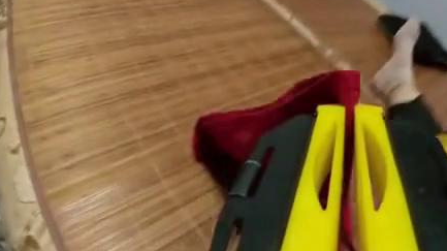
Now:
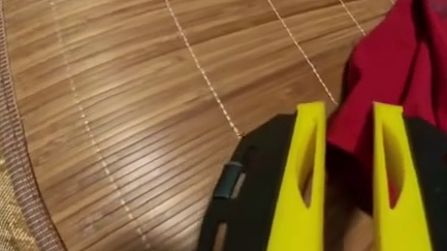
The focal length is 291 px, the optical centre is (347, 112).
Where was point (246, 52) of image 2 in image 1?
[167, 228]
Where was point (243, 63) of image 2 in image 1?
[166, 233]
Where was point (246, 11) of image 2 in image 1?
[165, 207]
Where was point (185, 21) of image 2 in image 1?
[138, 217]
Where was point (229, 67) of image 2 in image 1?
[160, 236]
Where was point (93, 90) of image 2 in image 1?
out of view
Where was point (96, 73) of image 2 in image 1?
[106, 244]
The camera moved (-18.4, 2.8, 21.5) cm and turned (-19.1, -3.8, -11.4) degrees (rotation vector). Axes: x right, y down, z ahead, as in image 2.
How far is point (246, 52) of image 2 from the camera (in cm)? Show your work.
Match in image 1: (167, 228)
Lens distortion: too large to triangulate
Depth by eye ≈ 18.2 cm
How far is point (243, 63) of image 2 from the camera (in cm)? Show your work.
Match in image 1: (166, 233)
Lens distortion: too large to triangulate
Depth by eye ≈ 17.7 cm
